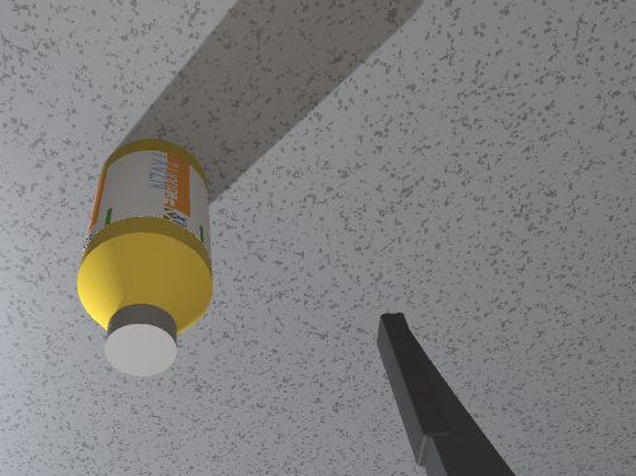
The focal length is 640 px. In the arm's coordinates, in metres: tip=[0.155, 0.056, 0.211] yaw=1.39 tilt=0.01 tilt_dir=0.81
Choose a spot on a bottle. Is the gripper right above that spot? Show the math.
Bottle: at (147, 254)
Spot straight below the gripper: (185, 61)
Gap right in the picture ≈ -0.020 m
Gap up in the picture ≈ -0.047 m
Picture right, in the arm's axes = (cos(yaw), sin(yaw)) = (cos(1.39), sin(1.39)) = (0.180, 0.984)
Picture up, in the arm's axes = (-sin(yaw), cos(yaw)) = (-0.984, 0.180)
Move = gap right × picture right + gap up × picture up = -0.020 × (0.180, 0.984) + (-0.047) × (-0.984, 0.180) = (0.043, -0.028) m
Goal = tip + move = (0.155, 0.056) + (0.043, -0.028) = (0.198, 0.028) m
Length of the move = √(0.043² + (-0.028)²) = 0.051 m
Lined up (within 0.02 m)? 0.051 ≥ 0.02, so no
